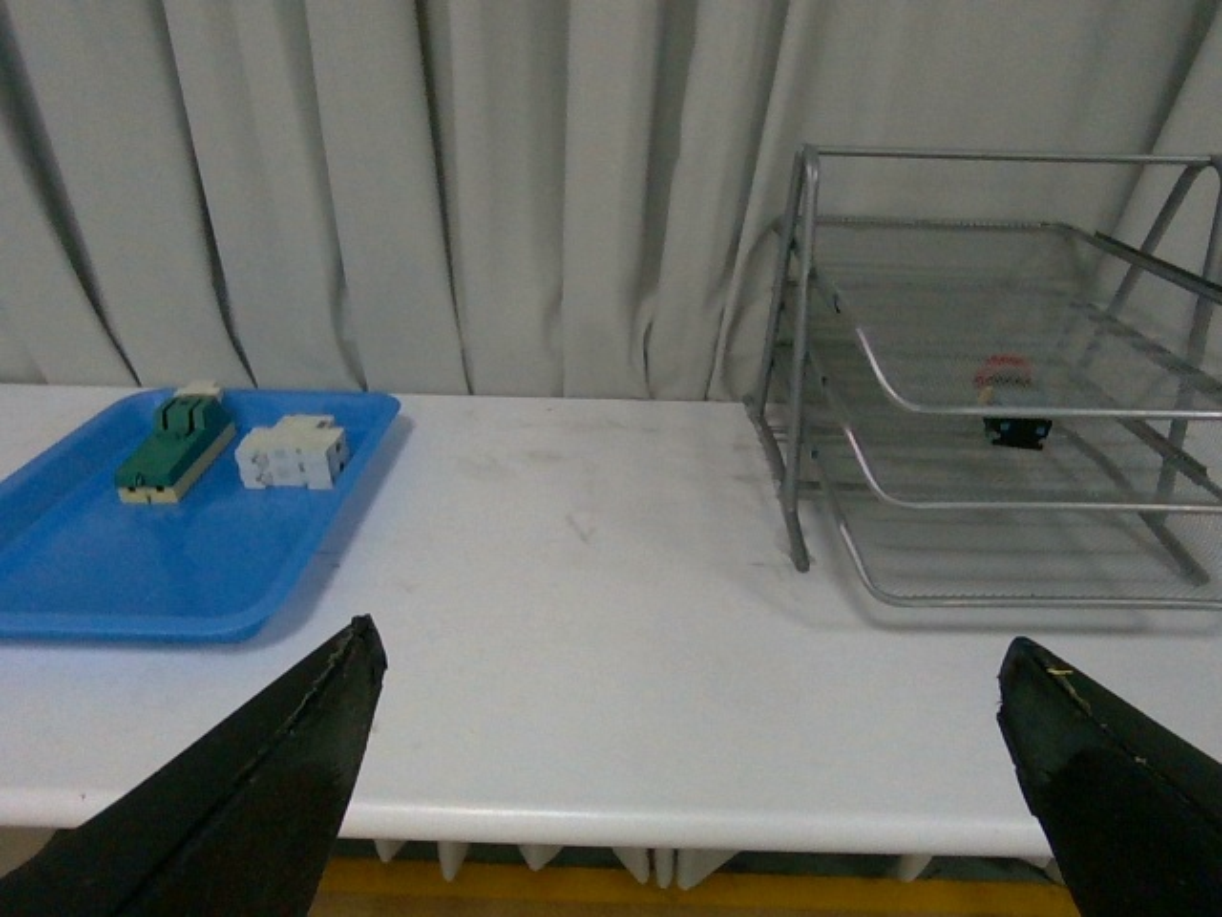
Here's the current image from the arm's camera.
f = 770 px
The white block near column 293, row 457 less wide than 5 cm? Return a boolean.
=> False
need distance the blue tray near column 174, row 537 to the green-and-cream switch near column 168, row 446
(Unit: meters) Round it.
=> Somewhere around 0.09 m.
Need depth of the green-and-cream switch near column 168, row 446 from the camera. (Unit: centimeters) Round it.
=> 61 cm, roughly.
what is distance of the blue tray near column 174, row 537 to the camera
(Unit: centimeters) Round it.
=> Somewhere near 56 cm.
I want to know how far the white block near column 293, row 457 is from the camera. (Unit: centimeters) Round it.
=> It's about 59 cm away.
